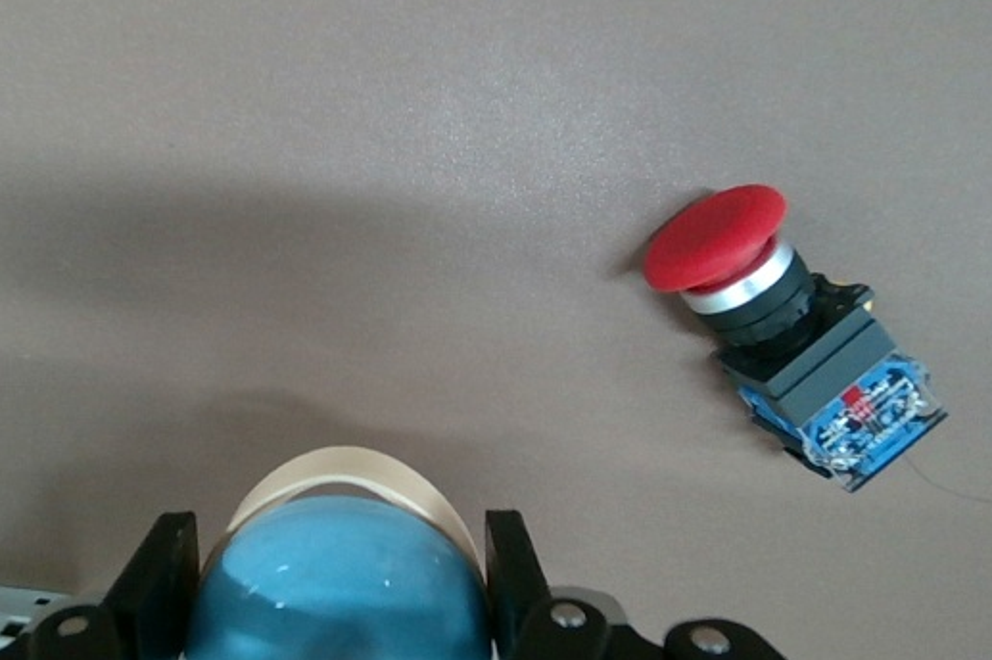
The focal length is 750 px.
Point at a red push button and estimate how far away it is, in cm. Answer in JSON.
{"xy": [787, 330], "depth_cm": 18.5}
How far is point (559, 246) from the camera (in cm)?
20.8
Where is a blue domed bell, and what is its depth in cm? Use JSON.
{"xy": [327, 645], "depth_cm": 12.2}
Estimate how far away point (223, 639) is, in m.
0.127
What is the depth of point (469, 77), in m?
0.202
